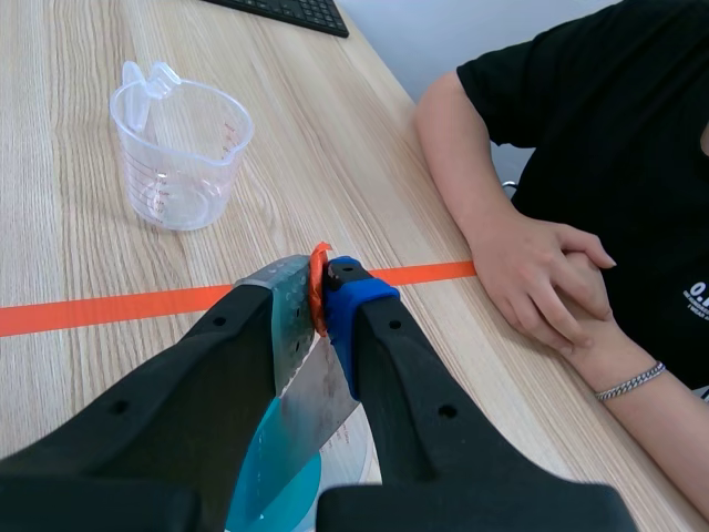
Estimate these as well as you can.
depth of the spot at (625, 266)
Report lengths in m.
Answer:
Maybe 0.481m.
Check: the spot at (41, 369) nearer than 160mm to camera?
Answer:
No.
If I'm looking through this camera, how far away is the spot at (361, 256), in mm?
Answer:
About 410mm from the camera.
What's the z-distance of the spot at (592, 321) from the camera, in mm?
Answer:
The depth is 413mm.
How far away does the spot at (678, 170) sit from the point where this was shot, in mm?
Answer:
Looks like 436mm.
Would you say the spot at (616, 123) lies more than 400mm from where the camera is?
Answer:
Yes.
